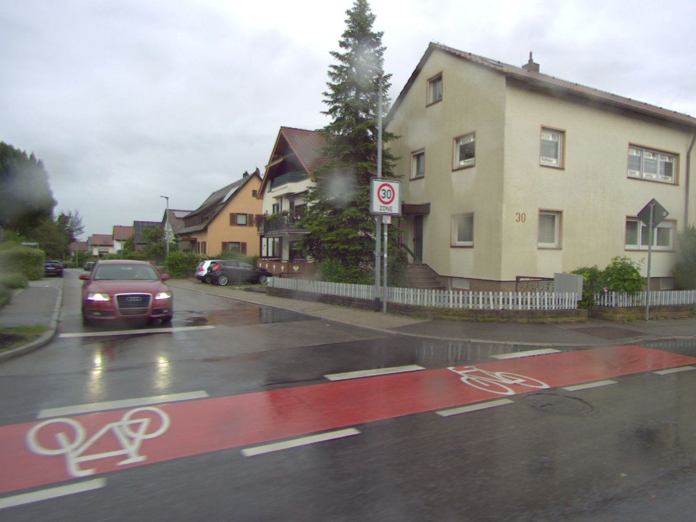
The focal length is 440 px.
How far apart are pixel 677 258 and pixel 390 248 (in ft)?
42.1

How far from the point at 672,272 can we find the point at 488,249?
10.3 m

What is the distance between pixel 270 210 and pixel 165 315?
19.0 meters

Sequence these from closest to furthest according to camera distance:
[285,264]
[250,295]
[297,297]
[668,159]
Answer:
[297,297], [250,295], [668,159], [285,264]

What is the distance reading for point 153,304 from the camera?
9.73m

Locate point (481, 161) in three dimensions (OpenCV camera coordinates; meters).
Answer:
(4.67, -3.32, 15.19)

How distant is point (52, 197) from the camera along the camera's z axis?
168ft

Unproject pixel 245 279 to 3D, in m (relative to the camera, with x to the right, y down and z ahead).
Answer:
(-6.17, 1.08, 26.34)

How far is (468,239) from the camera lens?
53.0 ft

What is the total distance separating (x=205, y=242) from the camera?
39932 millimetres

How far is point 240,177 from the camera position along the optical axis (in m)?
42.8

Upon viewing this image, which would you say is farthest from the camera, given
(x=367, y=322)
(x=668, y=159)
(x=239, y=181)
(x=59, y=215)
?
(x=59, y=215)

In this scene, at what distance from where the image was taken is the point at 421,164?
1834 centimetres

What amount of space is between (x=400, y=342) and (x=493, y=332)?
3152 millimetres

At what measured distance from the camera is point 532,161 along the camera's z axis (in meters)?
15.2

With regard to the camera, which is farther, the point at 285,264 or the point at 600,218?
the point at 285,264

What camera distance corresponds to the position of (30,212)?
50283mm

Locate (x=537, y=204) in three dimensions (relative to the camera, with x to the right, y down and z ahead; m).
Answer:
(6.80, -1.93, 15.58)

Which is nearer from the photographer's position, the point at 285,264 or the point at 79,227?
the point at 285,264

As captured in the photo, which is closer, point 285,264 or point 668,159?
point 668,159

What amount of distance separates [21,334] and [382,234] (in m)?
12.1

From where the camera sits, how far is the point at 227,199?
40434 mm

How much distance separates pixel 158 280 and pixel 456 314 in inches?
274
